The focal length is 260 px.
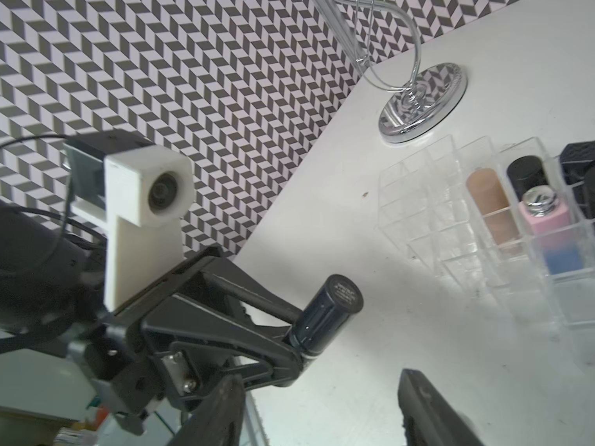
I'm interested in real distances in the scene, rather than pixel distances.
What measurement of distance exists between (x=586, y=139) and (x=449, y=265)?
16.2cm

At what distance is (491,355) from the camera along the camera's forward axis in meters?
0.192

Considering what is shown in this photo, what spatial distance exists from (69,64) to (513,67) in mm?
733

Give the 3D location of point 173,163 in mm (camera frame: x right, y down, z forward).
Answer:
(-64, -28, 140)

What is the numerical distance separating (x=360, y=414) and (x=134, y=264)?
22.4 centimetres

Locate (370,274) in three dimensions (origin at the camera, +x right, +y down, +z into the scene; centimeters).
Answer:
(9.1, 6.0, 31.8)

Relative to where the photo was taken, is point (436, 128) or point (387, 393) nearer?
point (387, 393)

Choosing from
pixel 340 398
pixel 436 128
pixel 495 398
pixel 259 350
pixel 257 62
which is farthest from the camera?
pixel 257 62

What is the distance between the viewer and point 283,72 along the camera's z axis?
27.32 inches

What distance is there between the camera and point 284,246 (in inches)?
20.07

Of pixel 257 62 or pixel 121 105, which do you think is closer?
pixel 121 105

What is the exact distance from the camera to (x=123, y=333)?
0.434 ft

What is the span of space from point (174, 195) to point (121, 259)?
41 millimetres

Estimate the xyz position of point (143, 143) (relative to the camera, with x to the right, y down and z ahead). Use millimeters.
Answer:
(-83, -40, 146)

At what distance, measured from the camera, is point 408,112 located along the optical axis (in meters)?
0.441

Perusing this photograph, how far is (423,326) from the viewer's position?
239mm

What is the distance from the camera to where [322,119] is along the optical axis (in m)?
0.768

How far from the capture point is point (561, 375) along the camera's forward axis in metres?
0.161

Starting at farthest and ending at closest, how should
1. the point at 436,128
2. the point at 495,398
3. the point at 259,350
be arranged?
the point at 436,128, the point at 495,398, the point at 259,350

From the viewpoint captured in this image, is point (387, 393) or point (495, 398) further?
point (387, 393)

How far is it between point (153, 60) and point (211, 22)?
15.3 centimetres

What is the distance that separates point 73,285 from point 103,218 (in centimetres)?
8.5

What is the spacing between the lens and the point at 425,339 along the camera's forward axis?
0.761ft
